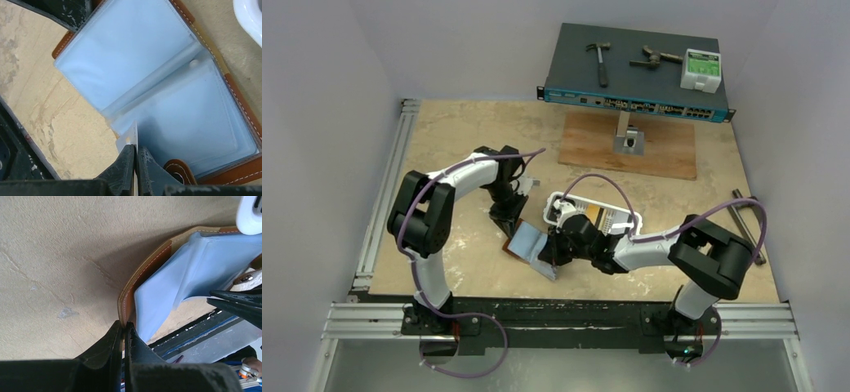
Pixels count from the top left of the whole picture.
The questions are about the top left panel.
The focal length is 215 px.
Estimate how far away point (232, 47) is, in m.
0.130
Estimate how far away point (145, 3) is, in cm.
12.7
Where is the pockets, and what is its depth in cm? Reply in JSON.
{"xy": [164, 91], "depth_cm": 14.2}
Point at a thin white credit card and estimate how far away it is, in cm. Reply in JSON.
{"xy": [131, 136], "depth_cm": 15.3}
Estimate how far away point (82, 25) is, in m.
0.144
